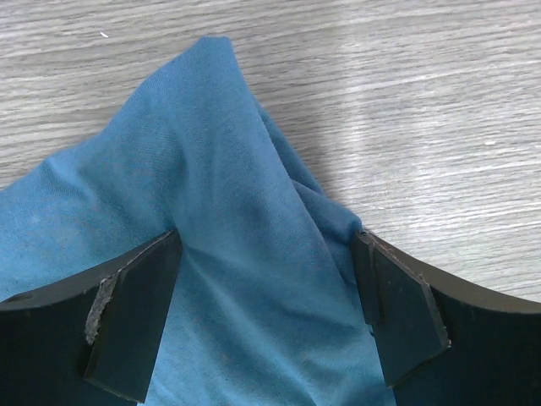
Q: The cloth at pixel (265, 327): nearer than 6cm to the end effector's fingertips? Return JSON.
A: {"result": true}
